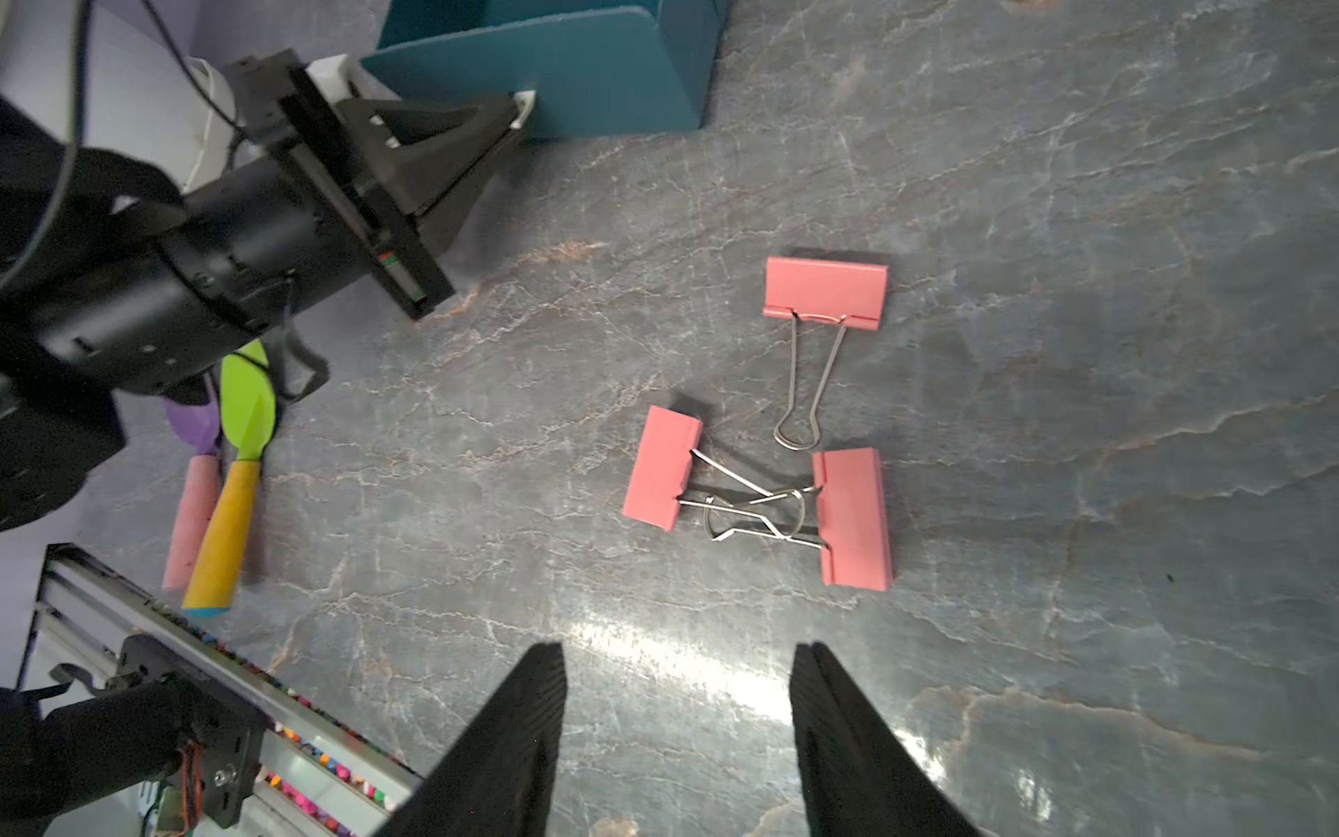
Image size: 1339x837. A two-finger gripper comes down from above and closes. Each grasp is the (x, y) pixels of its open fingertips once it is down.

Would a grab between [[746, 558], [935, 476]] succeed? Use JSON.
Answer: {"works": false, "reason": "blocked"}

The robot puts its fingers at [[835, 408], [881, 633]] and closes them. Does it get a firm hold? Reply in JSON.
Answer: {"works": true}

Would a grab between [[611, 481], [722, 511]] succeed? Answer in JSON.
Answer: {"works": false, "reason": "blocked"}

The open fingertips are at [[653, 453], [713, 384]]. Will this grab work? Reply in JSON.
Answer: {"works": false, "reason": "finger_hits_object"}

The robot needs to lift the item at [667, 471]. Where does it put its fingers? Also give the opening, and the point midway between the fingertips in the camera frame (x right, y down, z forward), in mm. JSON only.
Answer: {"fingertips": [[653, 557], [695, 382]], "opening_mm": 82, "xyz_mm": [1, 28, 229]}

